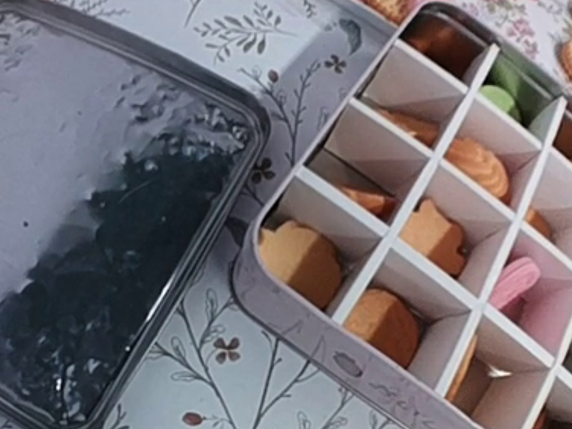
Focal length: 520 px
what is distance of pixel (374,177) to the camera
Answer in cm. 24.5 cm
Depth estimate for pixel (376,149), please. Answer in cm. 22.8 cm
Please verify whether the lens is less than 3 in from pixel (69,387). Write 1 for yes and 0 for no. 0
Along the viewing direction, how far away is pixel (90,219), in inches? 8.6 in
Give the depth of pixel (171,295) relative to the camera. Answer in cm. 21.5 cm
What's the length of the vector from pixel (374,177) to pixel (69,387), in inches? 6.6 in
